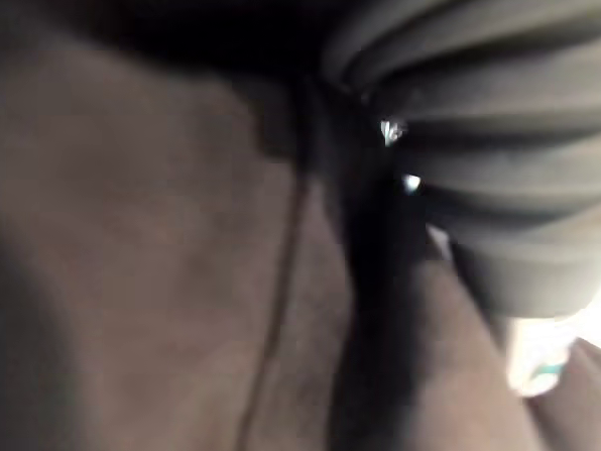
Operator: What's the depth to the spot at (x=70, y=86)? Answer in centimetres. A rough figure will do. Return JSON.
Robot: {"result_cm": 8}
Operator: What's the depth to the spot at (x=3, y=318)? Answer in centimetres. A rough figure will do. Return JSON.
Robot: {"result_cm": 6}
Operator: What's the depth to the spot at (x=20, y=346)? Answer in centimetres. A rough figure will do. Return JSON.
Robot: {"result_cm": 6}
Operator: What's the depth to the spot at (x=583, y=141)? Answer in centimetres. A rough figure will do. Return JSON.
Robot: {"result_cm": 8}
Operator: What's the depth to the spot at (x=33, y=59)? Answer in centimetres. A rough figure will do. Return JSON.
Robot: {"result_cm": 8}
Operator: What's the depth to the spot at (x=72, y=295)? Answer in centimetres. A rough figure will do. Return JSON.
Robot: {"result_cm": 7}
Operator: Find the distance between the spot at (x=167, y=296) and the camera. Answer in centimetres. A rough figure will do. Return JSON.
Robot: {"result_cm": 8}
